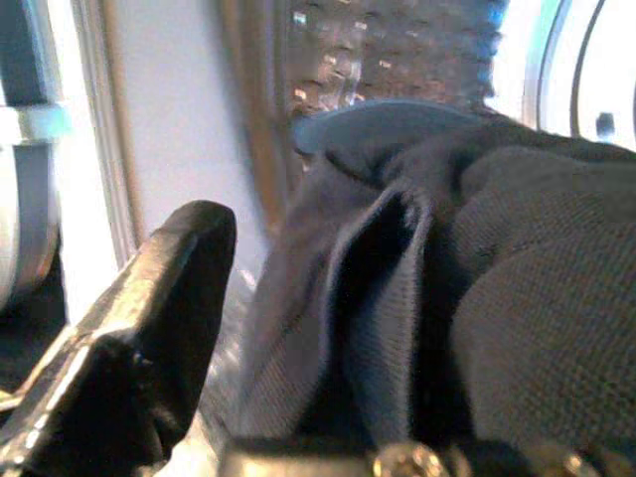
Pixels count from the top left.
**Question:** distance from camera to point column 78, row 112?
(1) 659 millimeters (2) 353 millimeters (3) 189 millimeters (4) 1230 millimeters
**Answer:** 3

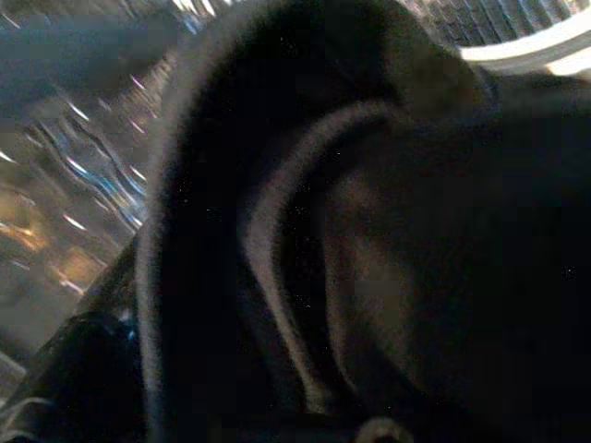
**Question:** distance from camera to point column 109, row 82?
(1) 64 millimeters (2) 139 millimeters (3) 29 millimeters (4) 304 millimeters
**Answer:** 4

